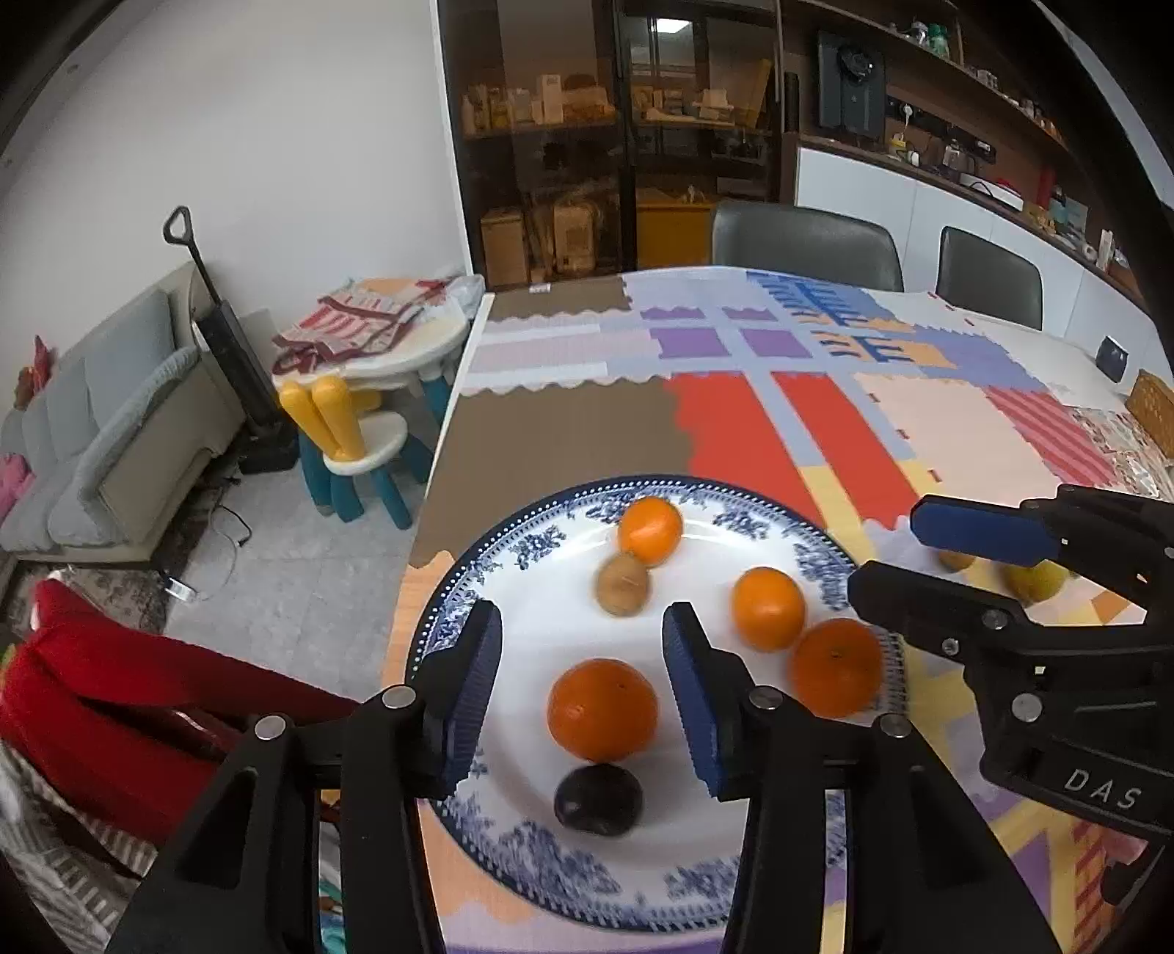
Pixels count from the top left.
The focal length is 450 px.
Input: Would a robot that picked up the blue-and-white plate at (513, 544) and carried it to the dark plum need to move it farther from the camera or closer to the camera?
[A] closer
[B] farther
Output: A
Input: Quick one: is the brown kiwi farther from the lens than the dark plum, or closer?
[A] closer
[B] farther
Output: B
Input: With fingers that open to 4.9 cm, is the brown kiwi narrow enough for the gripper to close around it?
[A] Yes
[B] No
Output: A
Input: Considering only the vertical axis of the image, is the dark plum down or up from the brown kiwi?
[A] down
[B] up
Output: A
Input: In the displayed image, does the dark plum lie down or up relative to the blue-and-white plate at (513, 544)?
[A] down
[B] up
Output: A
